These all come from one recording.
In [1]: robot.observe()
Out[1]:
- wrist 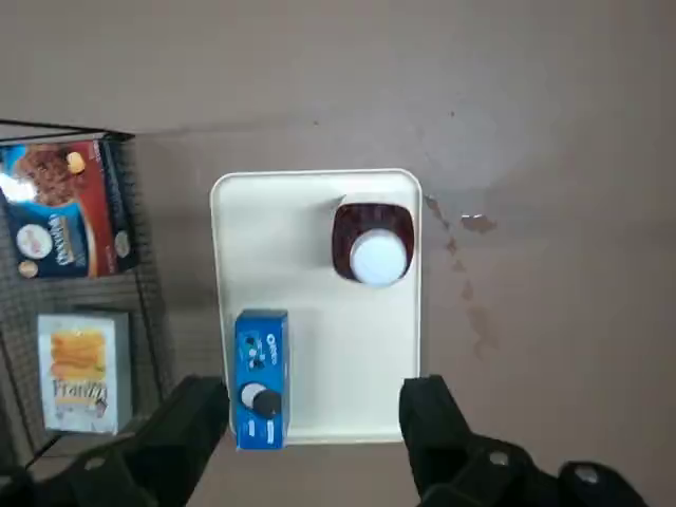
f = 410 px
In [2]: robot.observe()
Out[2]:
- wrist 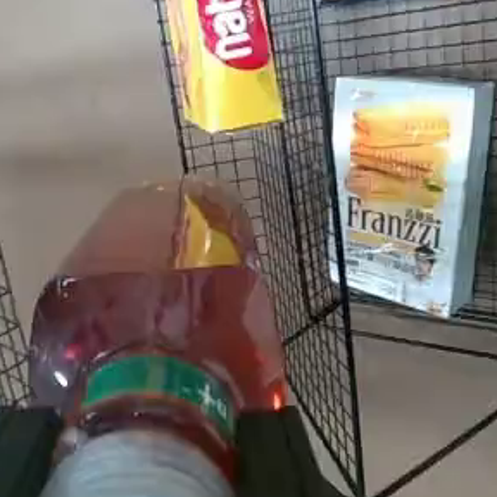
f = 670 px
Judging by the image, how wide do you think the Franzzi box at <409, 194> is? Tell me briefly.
97 millimetres, roughly.
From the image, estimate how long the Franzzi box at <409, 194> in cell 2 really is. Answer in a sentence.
I'd put the Franzzi box at <409, 194> in cell 2 at 159 millimetres.
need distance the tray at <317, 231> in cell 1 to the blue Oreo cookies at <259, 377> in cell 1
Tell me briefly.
Roughly 199 millimetres.
